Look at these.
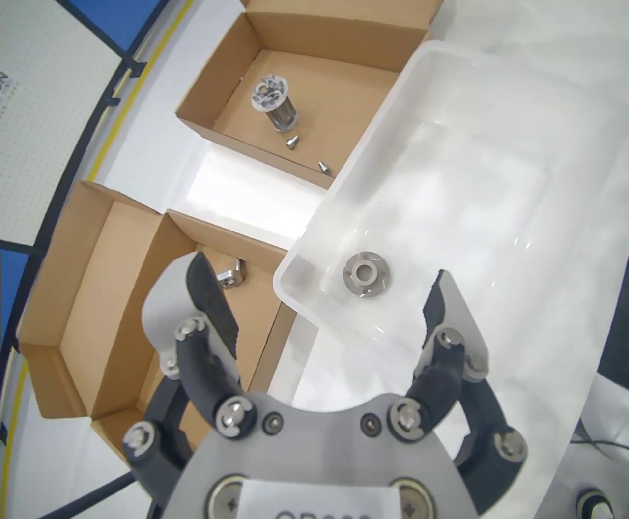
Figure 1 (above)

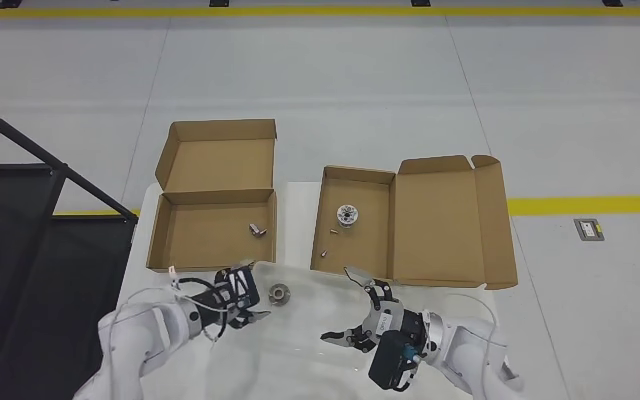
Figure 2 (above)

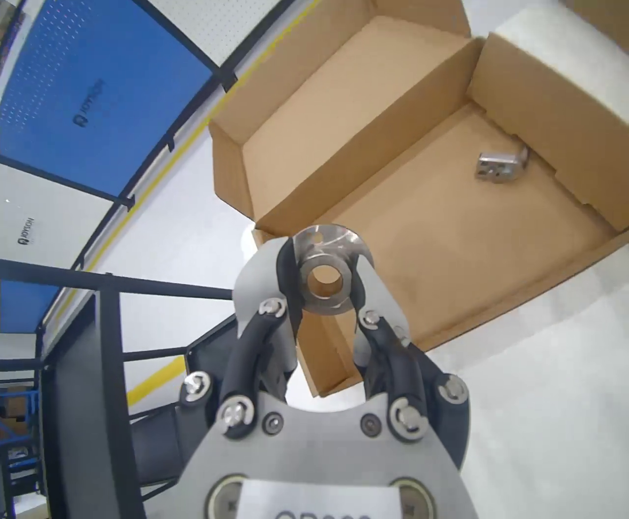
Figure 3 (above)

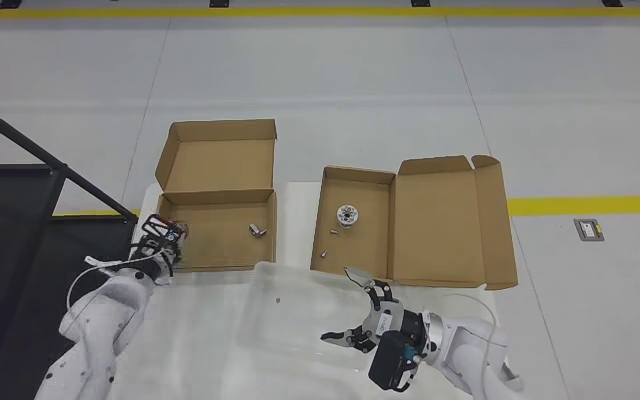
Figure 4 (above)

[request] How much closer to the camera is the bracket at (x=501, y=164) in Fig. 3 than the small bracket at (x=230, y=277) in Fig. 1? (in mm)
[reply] 103 millimetres
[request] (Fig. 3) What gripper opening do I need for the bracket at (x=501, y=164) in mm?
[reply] 29 millimetres
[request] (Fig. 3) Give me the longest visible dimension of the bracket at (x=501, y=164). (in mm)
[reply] 46 millimetres
